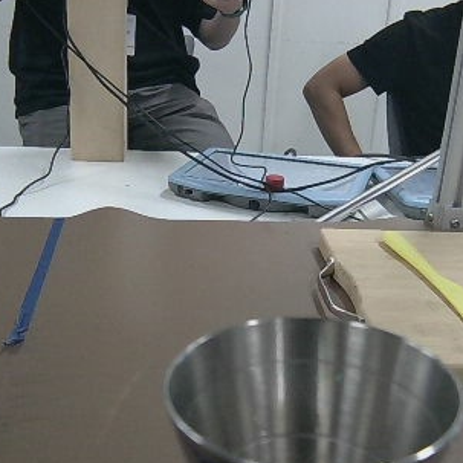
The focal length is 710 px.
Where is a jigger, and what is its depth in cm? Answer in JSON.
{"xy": [315, 424], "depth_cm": 21.1}
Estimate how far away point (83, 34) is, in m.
1.19
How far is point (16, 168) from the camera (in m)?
1.20
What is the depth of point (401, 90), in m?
1.73
